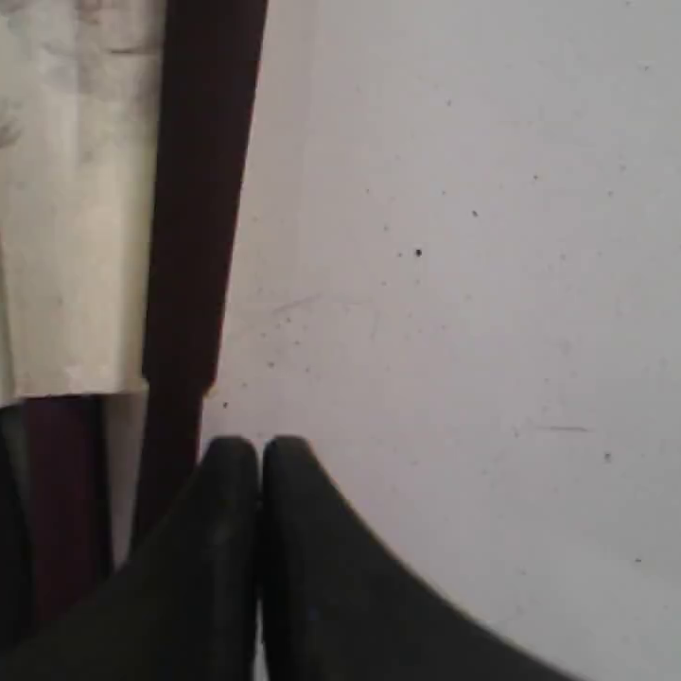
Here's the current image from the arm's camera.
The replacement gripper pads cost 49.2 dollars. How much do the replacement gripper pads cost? The replacement gripper pads cost 49.2 dollars.
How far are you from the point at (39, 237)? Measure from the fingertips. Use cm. 5.8cm
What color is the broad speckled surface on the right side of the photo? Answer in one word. White
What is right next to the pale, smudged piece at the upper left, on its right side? A long dark reddish-brown strip
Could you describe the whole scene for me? This is a close-up view with two dark gripper fingers reaching in from the bottom. A pale surface dotted with dark specks and a few scuffs fills the right side. On the left are a long dark strip and a cream-colored piece with grayish smudges.
